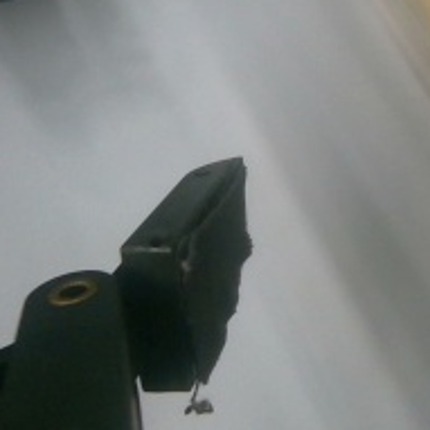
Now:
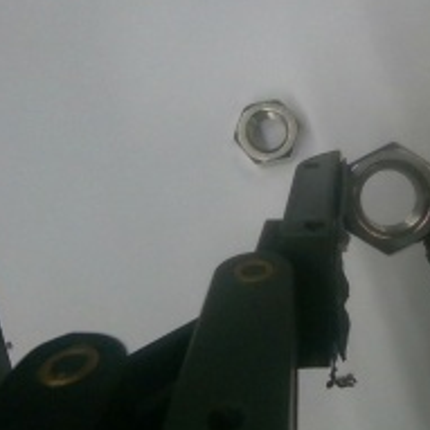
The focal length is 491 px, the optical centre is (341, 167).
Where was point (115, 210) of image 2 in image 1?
hidden
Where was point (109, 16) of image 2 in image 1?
[33, 217]
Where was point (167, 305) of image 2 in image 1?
hidden
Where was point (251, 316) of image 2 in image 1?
on the gripper
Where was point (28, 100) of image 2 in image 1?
out of view
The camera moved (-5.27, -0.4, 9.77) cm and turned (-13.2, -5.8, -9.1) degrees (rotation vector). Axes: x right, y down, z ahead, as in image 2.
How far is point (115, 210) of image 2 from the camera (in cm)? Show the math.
Match in image 1: hidden, so can't triangulate
Depth ≈ 17.6 cm
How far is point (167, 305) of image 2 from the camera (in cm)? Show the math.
Match in image 1: hidden, so can't triangulate
Depth ≈ 17.3 cm
